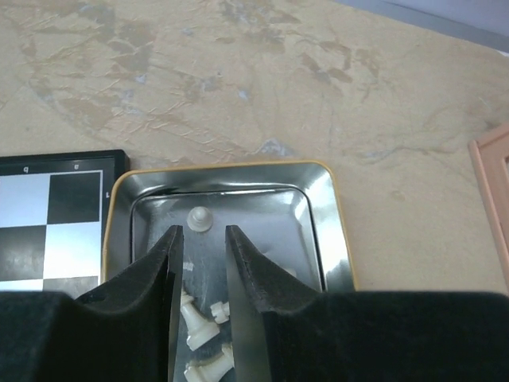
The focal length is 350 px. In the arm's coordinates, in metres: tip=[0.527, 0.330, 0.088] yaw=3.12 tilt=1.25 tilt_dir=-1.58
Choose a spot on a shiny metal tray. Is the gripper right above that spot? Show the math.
Shiny metal tray: at (274, 198)
Going straight down, the gripper lands at: (207, 258)
Offset right in the picture ≈ 0.042 m
Offset up in the picture ≈ 0.038 m
Picture right, in the arm's axes = (cos(yaw), sin(yaw)) = (cos(3.12), sin(3.12)) = (-1.000, 0.022)
Picture up, in the arm's axes = (-sin(yaw), cos(yaw)) = (-0.022, -1.000)
Move = offset right * picture right + offset up * picture up = 0.042 * (-1.000, 0.022) + 0.038 * (-0.022, -1.000) = (-0.043, -0.037) m
Target = tip + move = (0.527, 0.330) + (-0.043, -0.037) = (0.484, 0.293) m
Length of the move = sqrt((-0.043)^2 + (-0.037)^2) = 0.057 m
Lined up (within 0.02 m)? 0.057 >= 0.02, so no
